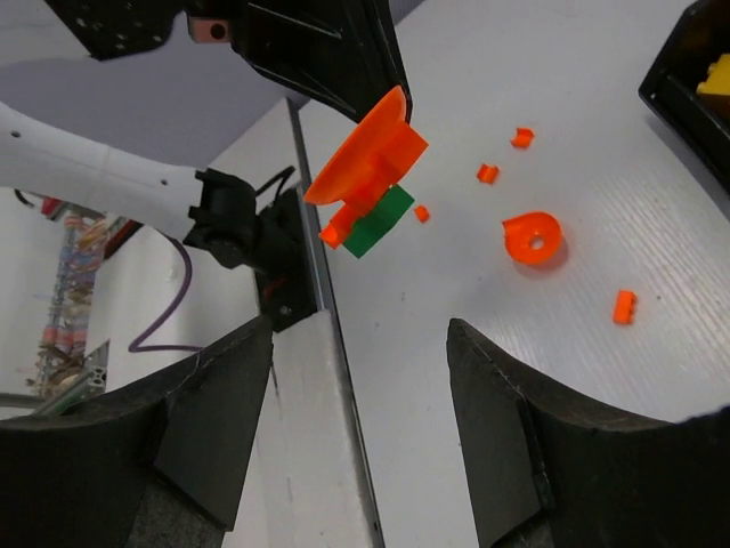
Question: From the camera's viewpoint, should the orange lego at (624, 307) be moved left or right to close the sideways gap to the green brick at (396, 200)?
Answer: left

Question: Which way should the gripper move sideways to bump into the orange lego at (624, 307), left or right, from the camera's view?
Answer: right

